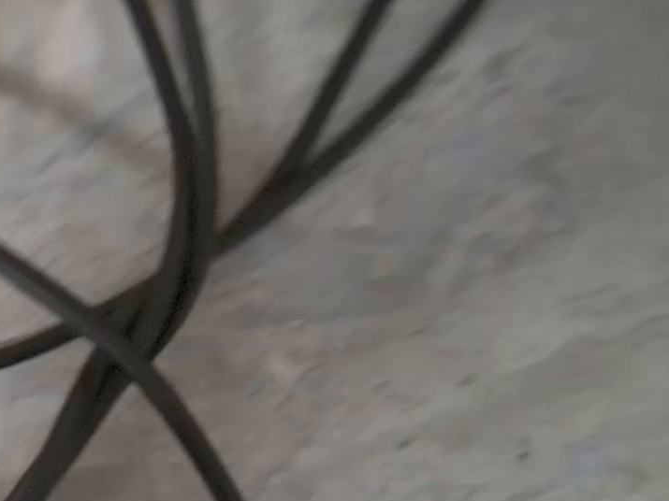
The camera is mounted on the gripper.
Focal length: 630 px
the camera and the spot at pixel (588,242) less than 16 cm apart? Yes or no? Yes.
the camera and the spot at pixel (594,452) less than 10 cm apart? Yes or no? No.
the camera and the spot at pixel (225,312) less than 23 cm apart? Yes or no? Yes.
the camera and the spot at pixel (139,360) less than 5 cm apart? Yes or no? No.
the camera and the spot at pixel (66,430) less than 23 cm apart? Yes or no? Yes.
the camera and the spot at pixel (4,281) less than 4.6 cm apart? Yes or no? No.
